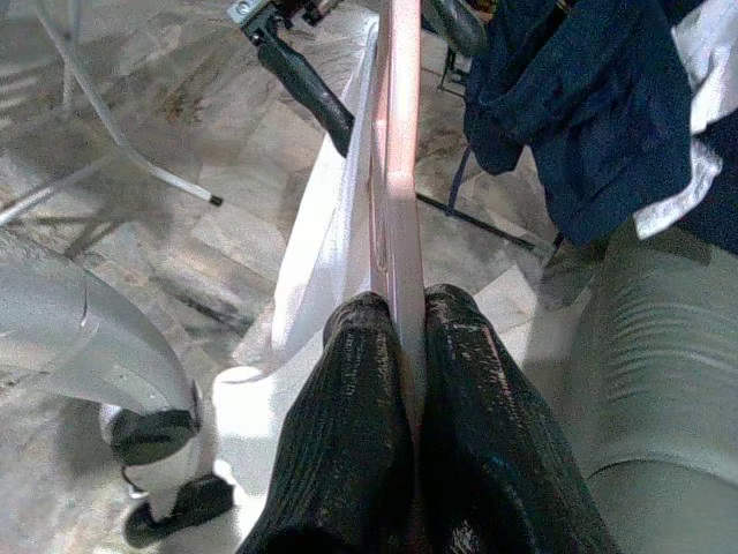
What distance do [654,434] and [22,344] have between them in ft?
1.974

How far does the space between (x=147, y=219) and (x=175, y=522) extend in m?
0.663

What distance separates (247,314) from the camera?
0.965 metres

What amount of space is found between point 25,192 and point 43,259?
95.6 centimetres

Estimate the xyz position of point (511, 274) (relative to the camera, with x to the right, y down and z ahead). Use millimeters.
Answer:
(339, 7, 1123)

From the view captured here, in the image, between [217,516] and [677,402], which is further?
[217,516]

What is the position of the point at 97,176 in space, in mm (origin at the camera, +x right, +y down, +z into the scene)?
(-672, -234, 1139)

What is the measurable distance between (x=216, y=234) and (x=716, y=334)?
3.109ft

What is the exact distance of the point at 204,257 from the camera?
3.392 feet

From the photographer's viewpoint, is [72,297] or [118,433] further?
[118,433]

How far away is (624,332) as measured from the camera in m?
0.660

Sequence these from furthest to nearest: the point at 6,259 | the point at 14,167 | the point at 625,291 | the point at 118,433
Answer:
the point at 14,167 > the point at 625,291 > the point at 118,433 > the point at 6,259

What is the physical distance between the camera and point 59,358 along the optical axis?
337 millimetres

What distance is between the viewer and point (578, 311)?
107.8cm

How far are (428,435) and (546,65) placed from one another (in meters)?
0.604

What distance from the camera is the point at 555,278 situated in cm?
113.2

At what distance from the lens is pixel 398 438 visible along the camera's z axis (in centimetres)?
5.9

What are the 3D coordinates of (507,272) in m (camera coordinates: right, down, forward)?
(0.331, 0.004, 1.124)

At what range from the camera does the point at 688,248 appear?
68.7 centimetres

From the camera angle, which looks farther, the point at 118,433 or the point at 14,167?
the point at 14,167

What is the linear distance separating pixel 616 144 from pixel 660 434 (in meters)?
0.331

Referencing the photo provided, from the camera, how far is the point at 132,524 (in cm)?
70.4

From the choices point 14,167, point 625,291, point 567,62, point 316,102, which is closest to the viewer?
point 316,102
